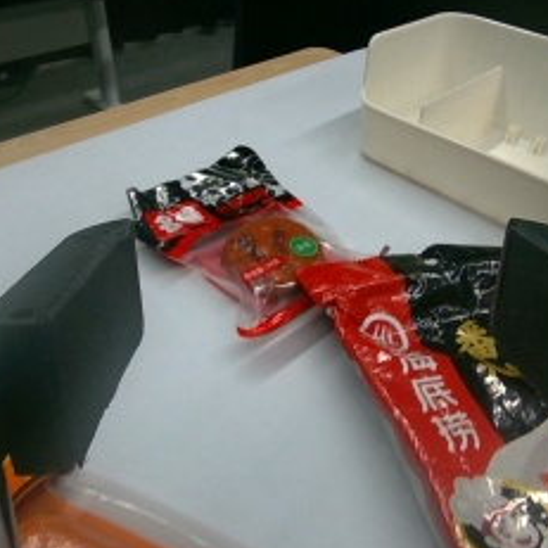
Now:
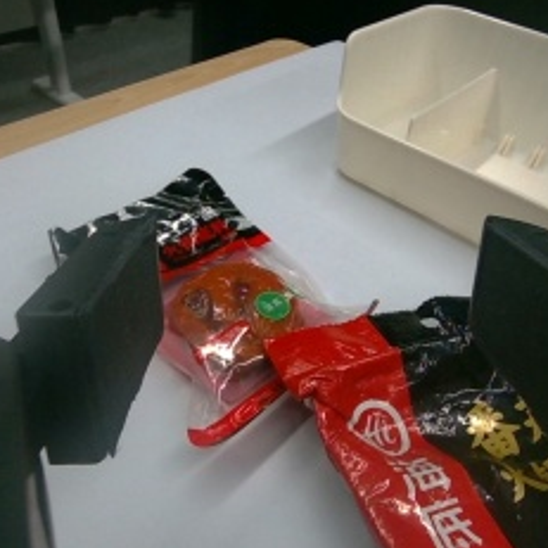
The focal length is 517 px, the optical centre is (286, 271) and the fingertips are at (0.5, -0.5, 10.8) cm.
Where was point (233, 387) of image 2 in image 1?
[272, 302]
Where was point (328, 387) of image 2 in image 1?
[345, 303]
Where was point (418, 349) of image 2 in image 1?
[419, 280]
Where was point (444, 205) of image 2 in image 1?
[452, 179]
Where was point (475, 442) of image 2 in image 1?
[462, 348]
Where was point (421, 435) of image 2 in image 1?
[418, 340]
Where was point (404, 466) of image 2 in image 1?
[402, 355]
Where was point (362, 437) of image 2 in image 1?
[371, 338]
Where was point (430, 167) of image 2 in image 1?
[440, 146]
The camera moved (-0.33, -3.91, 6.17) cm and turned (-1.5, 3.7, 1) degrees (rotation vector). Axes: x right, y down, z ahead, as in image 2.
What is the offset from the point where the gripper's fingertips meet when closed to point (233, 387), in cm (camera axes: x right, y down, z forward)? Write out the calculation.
In image 1: (272, 302)
Lens distortion: small
Without the rotation = (272, 302) rotated by (1.5, -3.7, -1) degrees = (239, 289)
Disparity in y = 289 - 387 = -98 px
Pixels from centre = 289 - 271 = 18 px
Depth = (focal length · move down - pixels from centre · move ahead) / disparity = (517 · (-3.91) - 18 · 6.17) / (-98) = (-2021.47 - 111.06) / (-98) = -2132.53 / (-98) = 21.8 cm
Right of the camera = (x - centre x) · depth / focal length = (233 - 286) · 21.8 / 517 = -2.2 cm
Down from the camera = (y - centre y) · depth / focal length = (387 - 271) · 21.8 / 517 = 4.9 cm
From the fingertips = (right, down, depth) - fingertips = (-2.2, 4.9, 21.8) - (0.5, -0.5, 10.8) = (-2.7, 5.4, 11.0) cm
Between the fingers? no
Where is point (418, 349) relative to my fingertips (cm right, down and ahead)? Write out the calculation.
In image 1: (419, 280)
Lens distortion: small
Without the rotation = (419, 280) rotated by (1.5, -3.7, -1) degrees = (384, 264)
Disparity in y = 264 - 349 = -85 px
Pixels from centre = 264 - 271 = -7 px
Depth = (focal length · move down - pixels from centre · move ahead) / disparity = (517 · (-3.91) - (-7) · 6.17) / (-85) = (-2021.47 - (-43.19)) / (-85) = -1978.28 / (-85) = 23.3 cm
Right of the camera = (x - centre x) · depth / focal length = (418 - 286) · 23.3 / 517 = 5.9 cm
Down from the camera = (y - centre y) · depth / focal length = (349 - 271) · 23.3 / 517 = 3.5 cm
From the fingertips = (right, down, depth) - fingertips = (5.9, 3.5, 23.3) - (0.5, -0.5, 10.8) = (5.4, 4.0, 12.5) cm
Between the fingers? no
